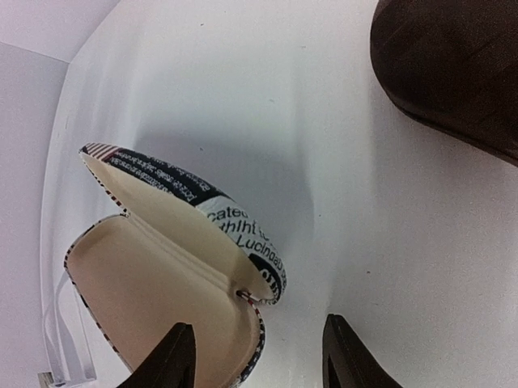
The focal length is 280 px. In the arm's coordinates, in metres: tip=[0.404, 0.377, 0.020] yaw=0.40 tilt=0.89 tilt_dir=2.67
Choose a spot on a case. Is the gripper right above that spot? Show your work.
Case: pixel (184, 256)
Where the gripper would land: (284, 321)
Gap right in the picture ~ -0.057 m
Gap up in the picture ~ 0.027 m
Picture right, in the arm's axes = (cos(yaw), sin(yaw)) = (cos(0.40), sin(0.40)) = (0.921, 0.389)
Picture up, in the arm's axes = (-sin(yaw), cos(yaw)) = (-0.389, 0.921)
Move = gap right * picture right + gap up * picture up = -0.057 * (0.921, 0.389) + 0.027 * (-0.389, 0.921) = (-0.063, 0.003) m
Goal = tip + move = (0.404, 0.377) + (-0.063, 0.003) = (0.341, 0.380) m
Length of the move = sqrt((-0.063)**2 + 0.003**2) = 0.063 m
Lined up (within 0.02 m)? 0.063 >= 0.02, so no
